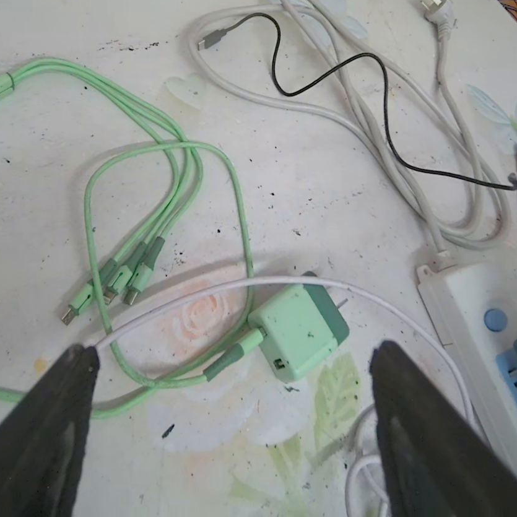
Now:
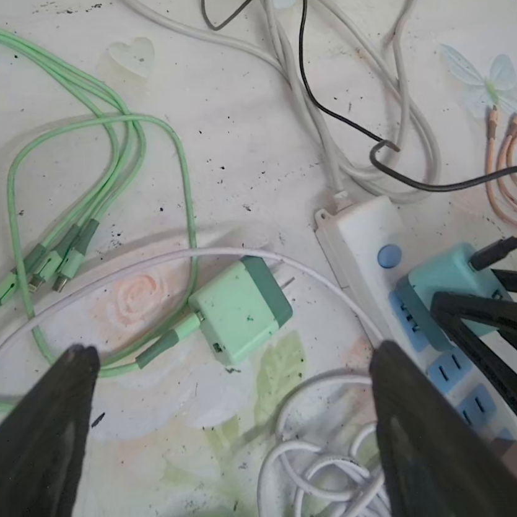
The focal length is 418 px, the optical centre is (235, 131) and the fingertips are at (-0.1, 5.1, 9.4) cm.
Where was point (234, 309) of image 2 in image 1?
[295, 326]
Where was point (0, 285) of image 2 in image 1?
[78, 296]
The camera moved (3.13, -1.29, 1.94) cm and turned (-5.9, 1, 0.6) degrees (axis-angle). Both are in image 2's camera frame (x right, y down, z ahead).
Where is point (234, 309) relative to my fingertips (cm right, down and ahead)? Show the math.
Same point in image 1: (295, 326)
Lens distortion: small
Corrected for the turn = (295, 326) rotated by (5.9, -1, -0.6) degrees = (287, 275)
Parallax in x = 287 − 234 = 53 px
Pixels from centre = 287 − 235 = 52 px
Depth = (focal length × move right − pixels from centre × move ahead) / parallax = (418 × 3.13 − 52 × 1.94) / 53 = (1308.34 − 100.88) / 53 = 1207.46 / 53 = 22.8 cm
Right of the camera ≈ 0.0 cm
Down from the camera ≈ 9.1 cm
Offset = (right, down, depth) − fingertips = (0.0, 9.1, 22.8) − (-0.1, 5.1, 9.4) = (0.1, 4.0, 13.4) cm
Between the fingers? no
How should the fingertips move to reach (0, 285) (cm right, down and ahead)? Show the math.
Same point in image 1: (78, 296)
Lens distortion: small
Corrected for the turn = (78, 296) rotated by (5.9, -1, -0.6) degrees = (77, 251)
Parallax in x = 77 − 0 = 77 px
Pixels from centre = 77 − 235 = -158 px
Depth = (focal length × move right − pixels from centre × move ahead) / parallax = (418 × 3.13 − (-158) × 1.94) / 77 = (1308.34 − (-306.52)) / 77 = 1614.86 / 77 = 21.0 cm
Right of the camera ≈ -11.8 cm
Down from the camera ≈ 7.3 cm
Offset = (right, down, depth) − fingertips = (-11.8, 7.3, 21.0) − (-0.1, 5.1, 9.4) = (-11.7, 2.2, 11.6) cm
Between the fingers? no
